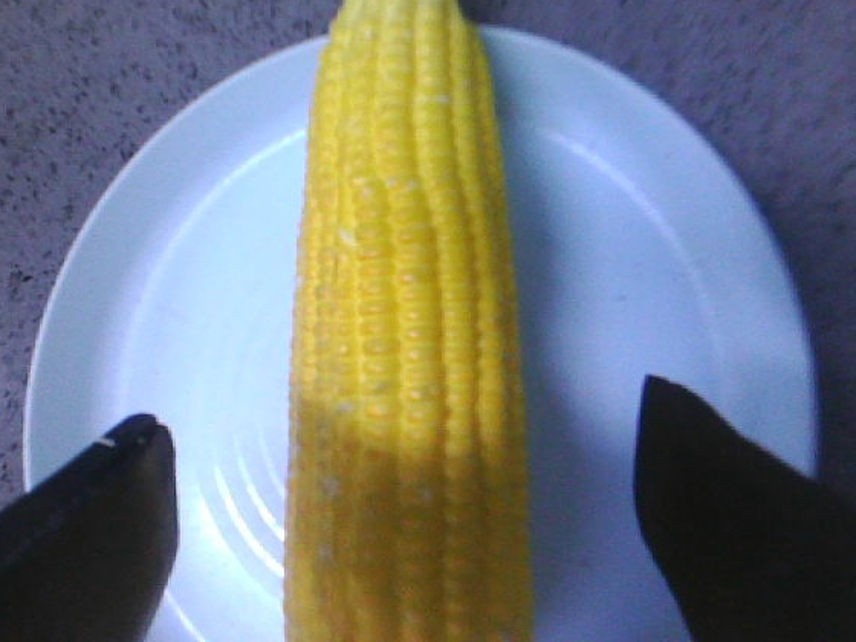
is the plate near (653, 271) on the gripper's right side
yes
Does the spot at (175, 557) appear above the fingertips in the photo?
no
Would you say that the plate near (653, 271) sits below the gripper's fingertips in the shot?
no
